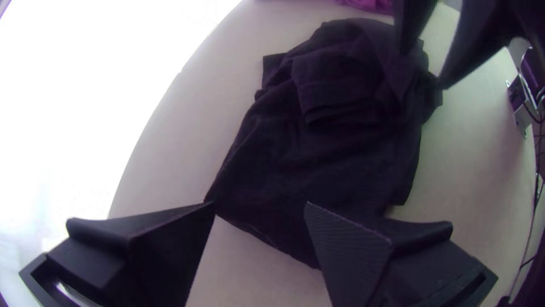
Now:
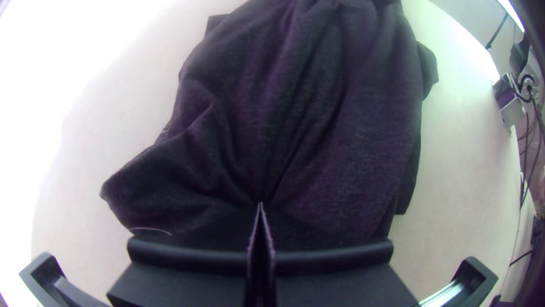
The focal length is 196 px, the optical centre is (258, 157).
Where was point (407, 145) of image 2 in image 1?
[398, 164]
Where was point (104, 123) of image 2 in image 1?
[195, 151]
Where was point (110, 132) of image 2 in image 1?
[202, 157]
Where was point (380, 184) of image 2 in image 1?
[376, 190]
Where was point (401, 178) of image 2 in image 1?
[391, 186]
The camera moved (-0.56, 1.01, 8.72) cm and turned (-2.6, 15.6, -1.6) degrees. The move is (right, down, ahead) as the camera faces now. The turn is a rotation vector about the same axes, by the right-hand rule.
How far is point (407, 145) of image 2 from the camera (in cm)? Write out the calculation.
Match in image 1: (398, 164)
Lens distortion: too large to triangulate
Depth ≈ 9.5 cm
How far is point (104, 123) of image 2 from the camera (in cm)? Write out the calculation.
Match in image 1: (195, 151)
Lens distortion: too large to triangulate
Depth ≈ 15.0 cm
